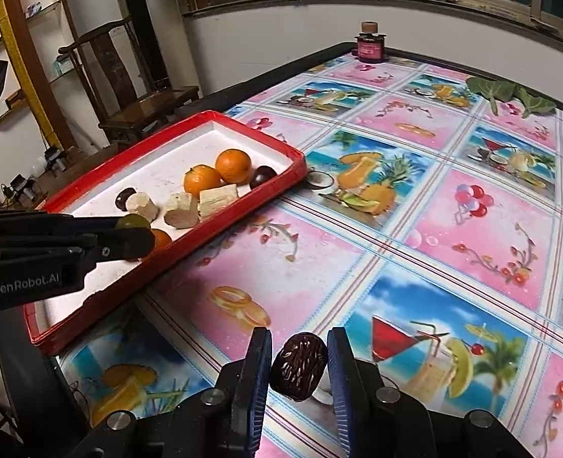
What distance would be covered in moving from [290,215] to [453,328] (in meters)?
0.166

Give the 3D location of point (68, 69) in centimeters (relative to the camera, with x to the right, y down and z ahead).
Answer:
(-130.2, -100.4, 139.9)

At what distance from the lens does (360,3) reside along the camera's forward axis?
111.7 centimetres

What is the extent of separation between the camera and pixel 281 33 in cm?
147.3

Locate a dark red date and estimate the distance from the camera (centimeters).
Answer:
(299, 367), 10.7 centimeters

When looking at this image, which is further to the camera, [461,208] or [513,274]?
[461,208]

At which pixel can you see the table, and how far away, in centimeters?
(466,232), 23.6 centimeters

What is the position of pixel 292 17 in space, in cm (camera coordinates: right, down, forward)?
(4.3, -110.5, 136.3)

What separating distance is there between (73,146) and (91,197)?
177.8cm

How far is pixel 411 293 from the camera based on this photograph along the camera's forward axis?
0.206 m

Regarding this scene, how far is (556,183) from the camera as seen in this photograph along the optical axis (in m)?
0.261

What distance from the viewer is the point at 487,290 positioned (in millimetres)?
194

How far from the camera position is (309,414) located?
0.159 metres

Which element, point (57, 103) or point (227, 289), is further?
point (57, 103)

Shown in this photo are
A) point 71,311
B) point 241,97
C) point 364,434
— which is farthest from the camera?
point 241,97

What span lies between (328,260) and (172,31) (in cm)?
202.5

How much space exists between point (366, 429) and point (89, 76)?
1916mm

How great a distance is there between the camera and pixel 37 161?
1493 millimetres

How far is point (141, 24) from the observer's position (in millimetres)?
1405
